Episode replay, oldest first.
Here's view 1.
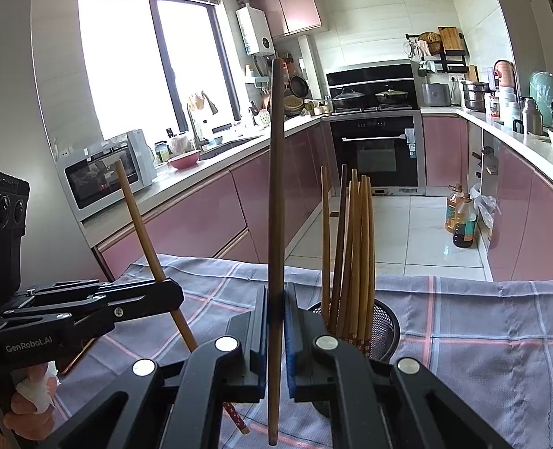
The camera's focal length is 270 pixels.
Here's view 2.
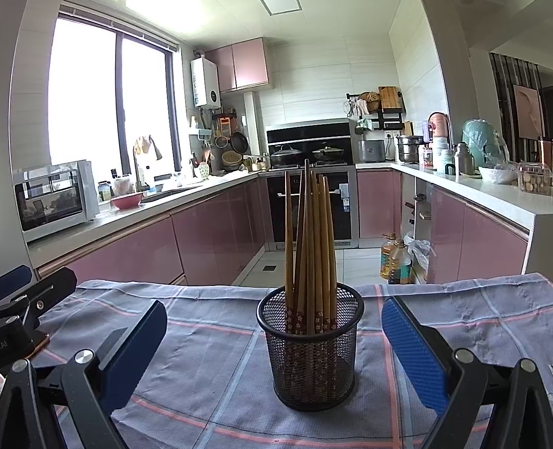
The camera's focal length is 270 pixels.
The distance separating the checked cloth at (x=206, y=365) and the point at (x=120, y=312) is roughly 22 cm.
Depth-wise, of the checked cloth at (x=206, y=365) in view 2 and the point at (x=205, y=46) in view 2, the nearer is the checked cloth at (x=206, y=365) in view 2.
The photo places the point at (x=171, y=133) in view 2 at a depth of 231 cm.
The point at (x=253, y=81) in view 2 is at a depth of 253 cm.
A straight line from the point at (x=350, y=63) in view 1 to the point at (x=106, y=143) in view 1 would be 251 cm long.
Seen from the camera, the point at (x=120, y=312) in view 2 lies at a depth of 39 cm.
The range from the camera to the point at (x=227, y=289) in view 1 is 43 cm.
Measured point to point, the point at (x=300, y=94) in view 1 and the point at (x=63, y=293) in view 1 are 294 cm apart.
